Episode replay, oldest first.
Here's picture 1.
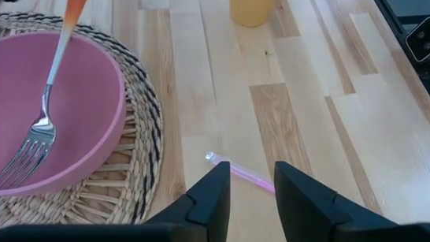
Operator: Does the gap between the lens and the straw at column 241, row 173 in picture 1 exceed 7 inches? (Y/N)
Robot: Y
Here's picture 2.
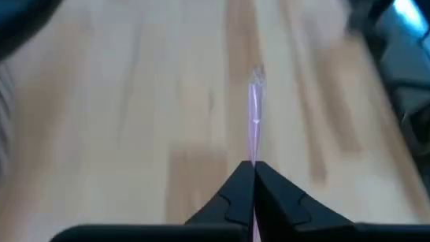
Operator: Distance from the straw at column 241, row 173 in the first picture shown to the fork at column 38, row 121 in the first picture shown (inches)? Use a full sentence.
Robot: The vector from the fork at column 38, row 121 in the first picture shown to the straw at column 241, row 173 in the first picture shown has a length of 7.6 inches.
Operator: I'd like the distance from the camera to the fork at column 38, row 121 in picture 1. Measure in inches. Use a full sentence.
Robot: The distance from the camera to the fork at column 38, row 121 in picture 1 is 9.3 inches.
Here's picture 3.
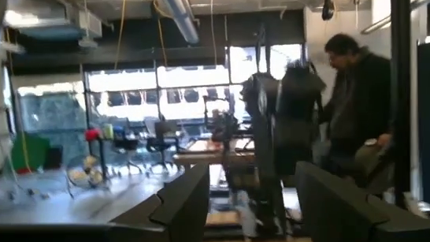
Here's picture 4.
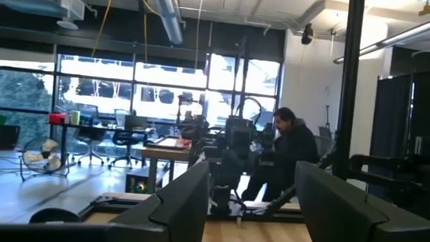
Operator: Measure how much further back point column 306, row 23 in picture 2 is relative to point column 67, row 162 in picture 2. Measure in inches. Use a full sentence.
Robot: Along the optical axis, point column 306, row 23 in picture 2 is offset behind point column 67, row 162 in picture 2 by 5.2 inches.
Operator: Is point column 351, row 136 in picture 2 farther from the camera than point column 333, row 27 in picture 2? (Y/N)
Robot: N
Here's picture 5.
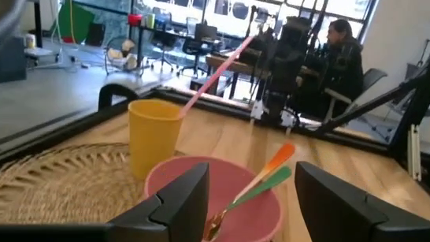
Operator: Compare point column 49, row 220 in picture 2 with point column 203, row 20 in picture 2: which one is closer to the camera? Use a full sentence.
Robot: Of point column 49, row 220 in picture 2 and point column 203, row 20 in picture 2, the camera is closer to point column 49, row 220 in picture 2.
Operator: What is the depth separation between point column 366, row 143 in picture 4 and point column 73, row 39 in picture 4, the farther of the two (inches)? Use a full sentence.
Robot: Compared with point column 366, row 143 in picture 4, point column 73, row 39 in picture 4 is farther from the lens by 28.0 inches.
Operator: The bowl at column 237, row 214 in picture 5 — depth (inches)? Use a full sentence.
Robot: The camera sees the bowl at column 237, row 214 in picture 5 at a depth of 12.3 inches.
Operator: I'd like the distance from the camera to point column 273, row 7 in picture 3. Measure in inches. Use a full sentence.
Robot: Measured from the camera, point column 273, row 7 in picture 3 is 166.8 inches away.
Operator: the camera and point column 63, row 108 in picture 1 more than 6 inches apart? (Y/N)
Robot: Y
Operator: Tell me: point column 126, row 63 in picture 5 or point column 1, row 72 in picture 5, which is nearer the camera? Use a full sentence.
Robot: Depth-wise, of point column 126, row 63 in picture 5 and point column 1, row 72 in picture 5, the nearer is point column 1, row 72 in picture 5.
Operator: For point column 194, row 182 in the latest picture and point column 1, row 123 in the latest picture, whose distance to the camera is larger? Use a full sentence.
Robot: In terms of distance to the camera, between point column 194, row 182 in the latest picture and point column 1, row 123 in the latest picture the larger belongs to point column 1, row 123 in the latest picture.
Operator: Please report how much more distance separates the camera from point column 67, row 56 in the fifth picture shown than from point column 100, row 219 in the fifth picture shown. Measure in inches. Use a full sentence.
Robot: Relative to point column 100, row 219 in the fifth picture shown, point column 67, row 56 in the fifth picture shown is further back by 157.7 inches.
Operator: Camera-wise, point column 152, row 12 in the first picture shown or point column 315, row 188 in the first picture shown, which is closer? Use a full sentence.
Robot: Looking at point column 152, row 12 in the first picture shown and point column 315, row 188 in the first picture shown, what sits nearer the lens is point column 315, row 188 in the first picture shown.
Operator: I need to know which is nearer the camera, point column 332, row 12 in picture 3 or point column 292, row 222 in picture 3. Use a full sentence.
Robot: When point column 332, row 12 in picture 3 and point column 292, row 222 in picture 3 are compared by distance to the camera, the closer is point column 292, row 222 in picture 3.
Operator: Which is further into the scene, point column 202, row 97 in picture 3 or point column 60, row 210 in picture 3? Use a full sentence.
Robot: Of point column 202, row 97 in picture 3 and point column 60, row 210 in picture 3, the camera is farther from point column 202, row 97 in picture 3.
